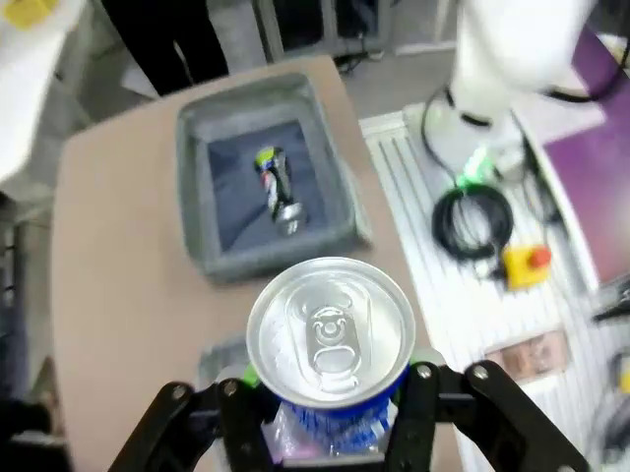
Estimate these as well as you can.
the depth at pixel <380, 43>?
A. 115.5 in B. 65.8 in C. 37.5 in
B

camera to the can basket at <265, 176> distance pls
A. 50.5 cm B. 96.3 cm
A

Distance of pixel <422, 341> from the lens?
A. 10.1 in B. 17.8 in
B

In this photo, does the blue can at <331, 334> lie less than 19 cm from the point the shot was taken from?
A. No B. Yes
B

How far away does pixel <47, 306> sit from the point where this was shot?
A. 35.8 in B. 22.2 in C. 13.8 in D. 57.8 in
D

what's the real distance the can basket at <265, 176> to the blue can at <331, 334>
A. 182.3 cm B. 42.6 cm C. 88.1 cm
B

